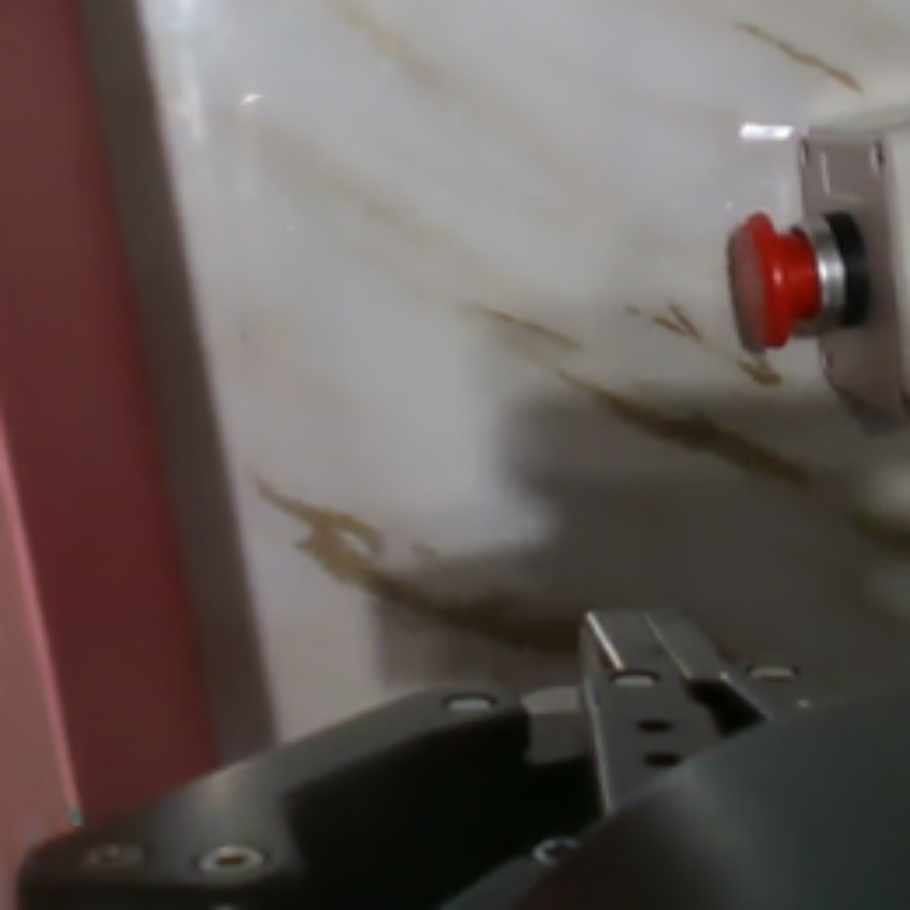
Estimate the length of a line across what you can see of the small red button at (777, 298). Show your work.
Actual size: about 3.4 cm
Opposite edges: (765, 213), (784, 345)
Size in the image = sqrt((784 - 765)^2 + (345 - 213)^2) = 133 px
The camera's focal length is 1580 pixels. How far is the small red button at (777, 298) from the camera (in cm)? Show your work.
Depth = focal length * actual size / size in the image = 1580 * 3.4 / 133 = 40.4 cm
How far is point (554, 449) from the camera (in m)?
0.45
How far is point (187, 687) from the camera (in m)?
0.44
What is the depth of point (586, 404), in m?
0.45
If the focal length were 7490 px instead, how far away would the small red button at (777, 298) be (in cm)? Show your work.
Depth = focal length * actual size / size in the image = 7490 * 3.4 / 133 = 191.5 cm
